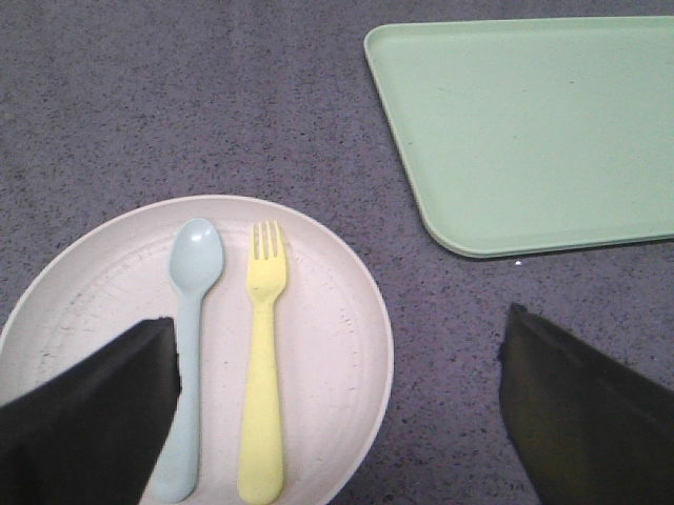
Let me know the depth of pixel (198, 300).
approximately 12.1 inches

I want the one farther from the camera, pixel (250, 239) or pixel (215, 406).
pixel (250, 239)

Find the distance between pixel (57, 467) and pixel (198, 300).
approximately 9.7 inches

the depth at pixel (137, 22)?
approximately 19.1 inches

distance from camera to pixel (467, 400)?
approximately 11.2 inches

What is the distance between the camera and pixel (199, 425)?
approximately 10.6 inches

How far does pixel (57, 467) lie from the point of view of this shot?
approximately 2.7 inches

